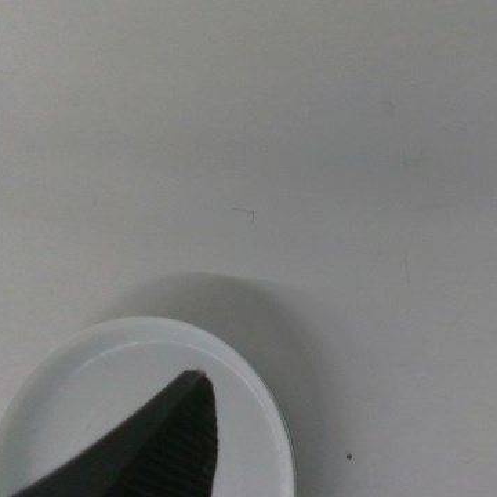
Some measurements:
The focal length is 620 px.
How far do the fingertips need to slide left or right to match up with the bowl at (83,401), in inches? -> 6.5 left
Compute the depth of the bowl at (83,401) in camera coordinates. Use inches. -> 15.1
